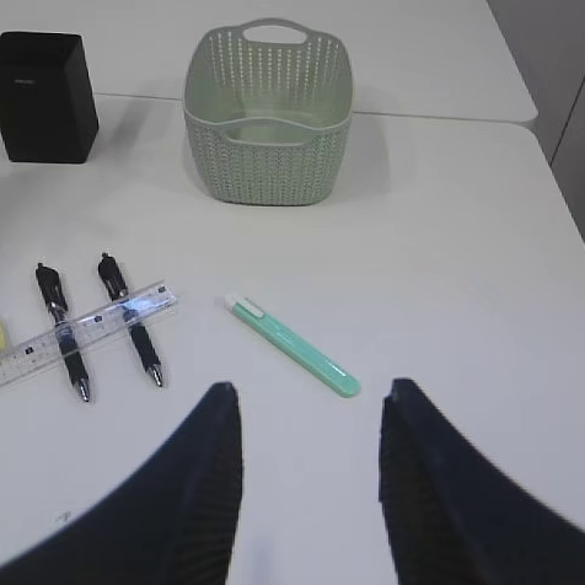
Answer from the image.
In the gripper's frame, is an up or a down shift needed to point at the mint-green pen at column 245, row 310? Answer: Move the gripper down.
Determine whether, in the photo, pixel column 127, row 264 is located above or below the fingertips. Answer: In the photo, pixel column 127, row 264 is above the fingertips.
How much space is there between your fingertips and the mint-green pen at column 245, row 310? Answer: 0.347 m, roughly.
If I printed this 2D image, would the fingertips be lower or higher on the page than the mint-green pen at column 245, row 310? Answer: The fingertips are lower in the 2D image.
